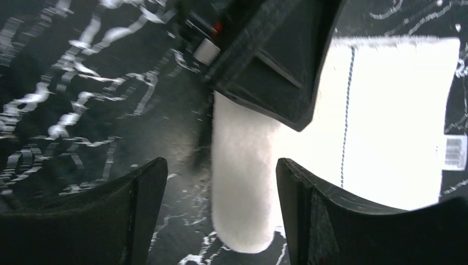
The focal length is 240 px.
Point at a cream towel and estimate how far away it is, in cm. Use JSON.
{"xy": [367, 143], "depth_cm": 21.0}
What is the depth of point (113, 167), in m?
0.216
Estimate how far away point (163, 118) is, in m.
0.211
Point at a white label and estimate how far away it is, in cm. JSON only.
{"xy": [452, 151], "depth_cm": 21.1}
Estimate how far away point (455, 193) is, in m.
0.215
